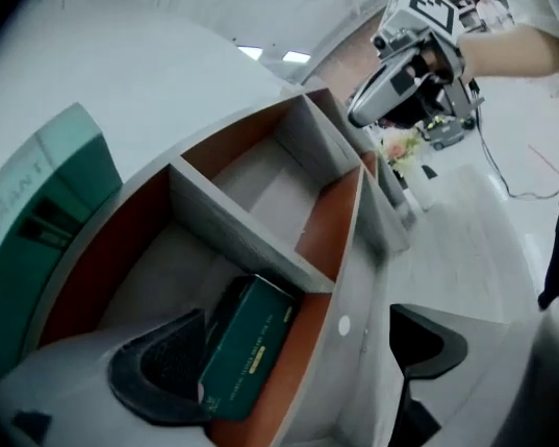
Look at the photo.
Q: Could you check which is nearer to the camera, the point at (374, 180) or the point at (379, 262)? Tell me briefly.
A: The nearer one is the point at (374, 180).
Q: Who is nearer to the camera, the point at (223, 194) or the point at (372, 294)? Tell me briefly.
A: It's the point at (223, 194).
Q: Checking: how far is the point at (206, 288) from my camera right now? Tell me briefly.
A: I'd say 0.217 meters.
